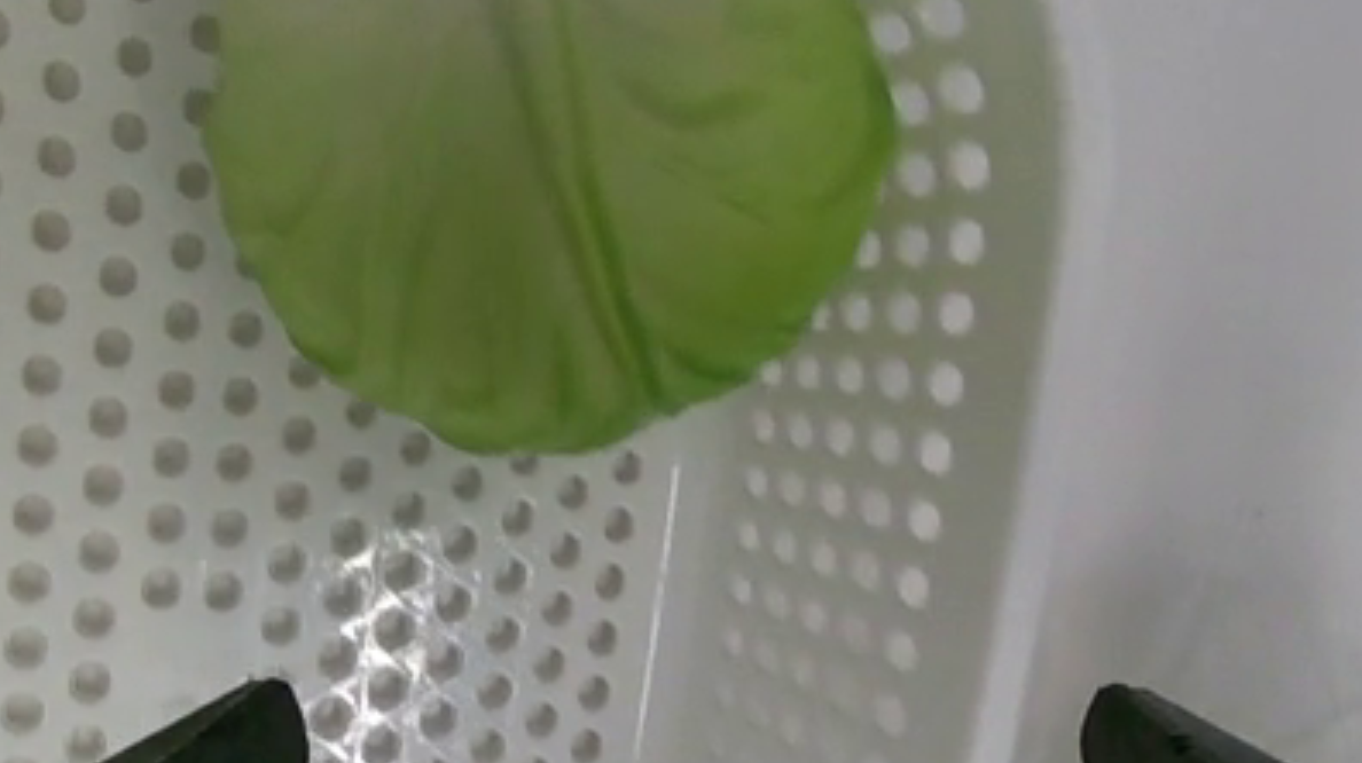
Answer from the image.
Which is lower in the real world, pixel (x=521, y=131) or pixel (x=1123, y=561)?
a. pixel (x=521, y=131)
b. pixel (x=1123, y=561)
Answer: b. pixel (x=1123, y=561)
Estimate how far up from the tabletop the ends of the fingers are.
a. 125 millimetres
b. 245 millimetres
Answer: a. 125 millimetres
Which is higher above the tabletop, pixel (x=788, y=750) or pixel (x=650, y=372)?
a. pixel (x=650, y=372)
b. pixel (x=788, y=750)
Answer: a. pixel (x=650, y=372)
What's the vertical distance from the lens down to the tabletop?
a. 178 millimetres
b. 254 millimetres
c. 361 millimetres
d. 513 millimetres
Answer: b. 254 millimetres
